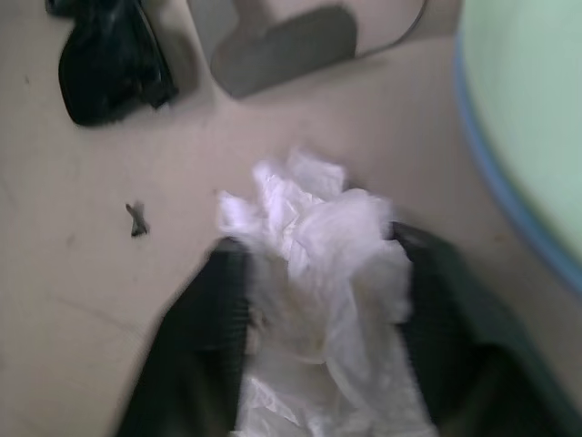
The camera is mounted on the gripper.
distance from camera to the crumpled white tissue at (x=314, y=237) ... 9.3 cm
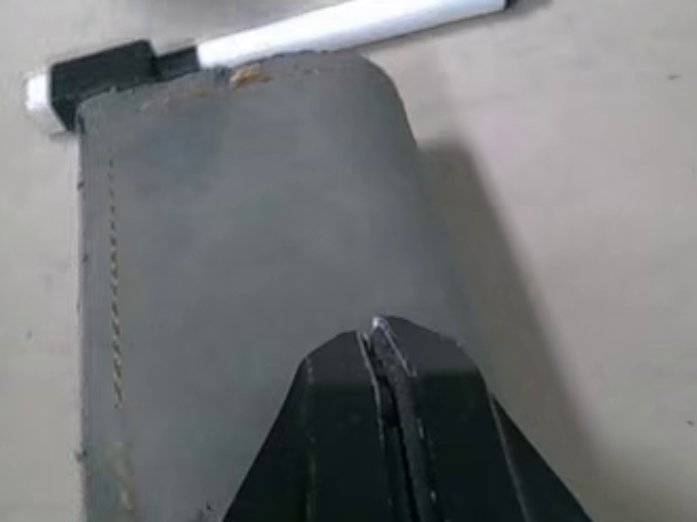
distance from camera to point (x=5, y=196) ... 18.4 cm
